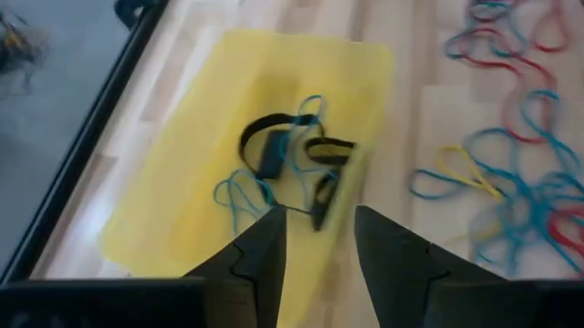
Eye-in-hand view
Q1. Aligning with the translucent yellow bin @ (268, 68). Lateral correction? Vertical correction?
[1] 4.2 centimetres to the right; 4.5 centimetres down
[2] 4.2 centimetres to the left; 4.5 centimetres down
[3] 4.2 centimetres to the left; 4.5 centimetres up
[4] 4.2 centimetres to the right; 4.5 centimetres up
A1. [3]

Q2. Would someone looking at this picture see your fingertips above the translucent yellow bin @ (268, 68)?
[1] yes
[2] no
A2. [2]

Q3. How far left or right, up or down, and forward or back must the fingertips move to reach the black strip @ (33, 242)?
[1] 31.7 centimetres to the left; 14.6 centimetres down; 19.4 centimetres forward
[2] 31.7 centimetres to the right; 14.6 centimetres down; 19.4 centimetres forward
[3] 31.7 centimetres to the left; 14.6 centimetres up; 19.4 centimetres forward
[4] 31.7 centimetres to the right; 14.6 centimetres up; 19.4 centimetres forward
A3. [1]

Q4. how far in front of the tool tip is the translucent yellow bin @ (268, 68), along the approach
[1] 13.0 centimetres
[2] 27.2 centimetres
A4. [2]

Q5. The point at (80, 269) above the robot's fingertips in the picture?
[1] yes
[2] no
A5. [2]

